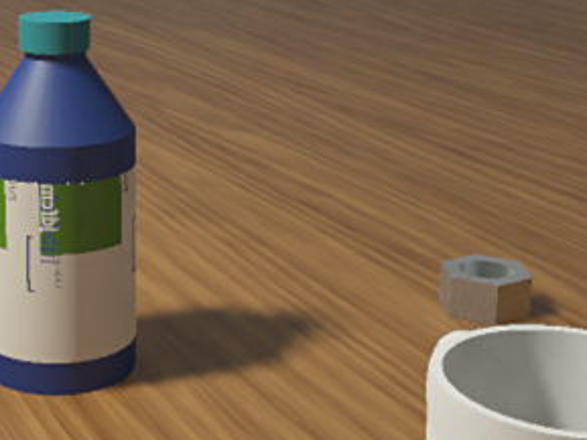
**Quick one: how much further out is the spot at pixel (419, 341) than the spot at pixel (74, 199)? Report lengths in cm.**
9.9 cm

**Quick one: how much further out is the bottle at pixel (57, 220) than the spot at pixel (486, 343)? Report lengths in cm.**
8.7 cm

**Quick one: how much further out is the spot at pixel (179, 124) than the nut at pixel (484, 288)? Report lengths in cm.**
36.5 cm

